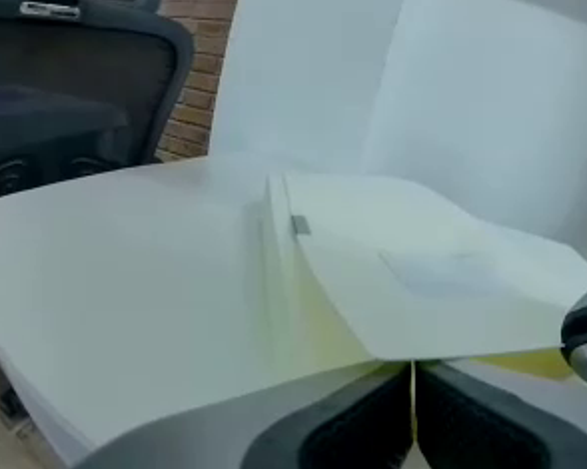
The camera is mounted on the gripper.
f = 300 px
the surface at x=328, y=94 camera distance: 61.0 centimeters
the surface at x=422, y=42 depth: 63.0 centimeters
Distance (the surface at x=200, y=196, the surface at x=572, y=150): 83.6 centimeters
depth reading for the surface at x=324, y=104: 62.1 centimeters
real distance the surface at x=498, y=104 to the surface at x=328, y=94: 43.0 centimeters
